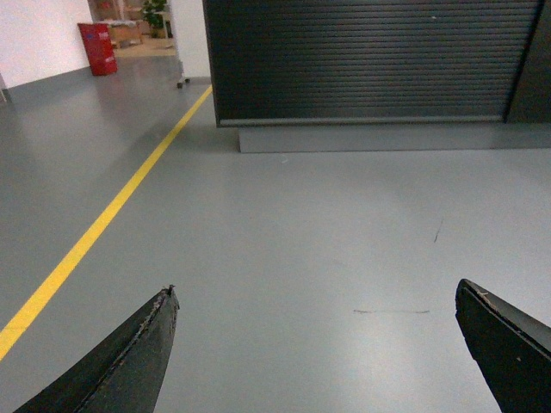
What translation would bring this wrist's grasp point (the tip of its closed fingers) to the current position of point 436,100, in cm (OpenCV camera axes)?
(66.6, -52.4, 142.7)

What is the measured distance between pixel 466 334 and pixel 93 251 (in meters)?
1.150

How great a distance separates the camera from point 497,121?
1.571 m

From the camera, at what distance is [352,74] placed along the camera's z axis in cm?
147.1

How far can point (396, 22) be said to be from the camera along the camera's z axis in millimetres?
1382

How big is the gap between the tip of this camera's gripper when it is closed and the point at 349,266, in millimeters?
913

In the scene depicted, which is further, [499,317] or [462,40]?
[462,40]

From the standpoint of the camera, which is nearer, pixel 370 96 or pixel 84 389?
pixel 84 389

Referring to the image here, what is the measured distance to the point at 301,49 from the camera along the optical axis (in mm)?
1422

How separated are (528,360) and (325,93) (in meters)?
1.542

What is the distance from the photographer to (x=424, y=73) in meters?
1.474

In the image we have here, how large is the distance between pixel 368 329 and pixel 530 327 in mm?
776

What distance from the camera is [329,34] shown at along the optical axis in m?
1.398

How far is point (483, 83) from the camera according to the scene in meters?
1.500

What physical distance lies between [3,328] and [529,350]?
1059 mm

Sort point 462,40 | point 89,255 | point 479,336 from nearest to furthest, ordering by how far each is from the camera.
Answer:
point 479,336
point 89,255
point 462,40

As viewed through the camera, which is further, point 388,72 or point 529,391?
point 388,72

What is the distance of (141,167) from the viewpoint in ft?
5.196

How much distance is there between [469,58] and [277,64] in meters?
0.807

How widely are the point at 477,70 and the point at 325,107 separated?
0.659 metres

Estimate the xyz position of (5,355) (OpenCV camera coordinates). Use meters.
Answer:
(-0.609, 0.313, 0.752)

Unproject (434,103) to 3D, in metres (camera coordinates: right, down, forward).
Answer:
(0.666, -0.488, 1.533)

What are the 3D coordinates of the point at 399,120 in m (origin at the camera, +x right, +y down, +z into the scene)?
(0.523, -0.423, 1.567)

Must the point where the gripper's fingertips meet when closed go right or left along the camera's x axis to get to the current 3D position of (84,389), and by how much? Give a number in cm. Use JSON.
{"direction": "left", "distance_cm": 4.6}

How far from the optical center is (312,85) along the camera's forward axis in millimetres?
1490

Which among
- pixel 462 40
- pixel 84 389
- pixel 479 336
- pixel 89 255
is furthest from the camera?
pixel 462 40

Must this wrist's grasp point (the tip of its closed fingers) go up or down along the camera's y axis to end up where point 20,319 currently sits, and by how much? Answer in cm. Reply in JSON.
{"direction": "down", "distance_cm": 23.8}
